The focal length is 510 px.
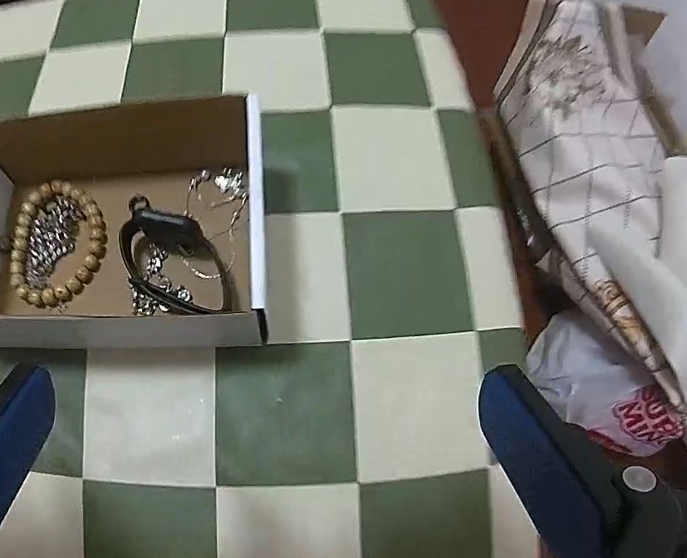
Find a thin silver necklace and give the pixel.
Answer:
[220, 190]

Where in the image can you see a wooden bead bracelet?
(95, 256)

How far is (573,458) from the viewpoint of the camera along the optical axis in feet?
0.276

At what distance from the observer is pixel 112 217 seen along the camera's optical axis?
298 millimetres

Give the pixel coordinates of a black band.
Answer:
[170, 232]

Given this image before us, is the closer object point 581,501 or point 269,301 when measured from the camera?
point 581,501

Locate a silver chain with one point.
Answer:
(50,240)

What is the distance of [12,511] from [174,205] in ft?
0.716

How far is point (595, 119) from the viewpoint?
65.7 cm

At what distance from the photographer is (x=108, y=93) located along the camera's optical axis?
1.081ft

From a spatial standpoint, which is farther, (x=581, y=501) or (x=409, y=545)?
(x=409, y=545)

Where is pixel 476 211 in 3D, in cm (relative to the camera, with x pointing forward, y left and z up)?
(32.7, -8.8, 4.2)

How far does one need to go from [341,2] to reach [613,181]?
0.442 m

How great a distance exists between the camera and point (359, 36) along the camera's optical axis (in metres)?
0.369

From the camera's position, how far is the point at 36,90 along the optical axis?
0.325 m

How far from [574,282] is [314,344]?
18.31 inches

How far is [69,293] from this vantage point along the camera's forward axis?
0.275 meters

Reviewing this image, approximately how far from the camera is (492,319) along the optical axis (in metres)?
0.304

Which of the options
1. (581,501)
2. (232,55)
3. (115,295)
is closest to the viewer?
(581,501)

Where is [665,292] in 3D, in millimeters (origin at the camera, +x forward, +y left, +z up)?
(510, -376, -27)

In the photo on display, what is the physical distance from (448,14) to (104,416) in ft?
3.501
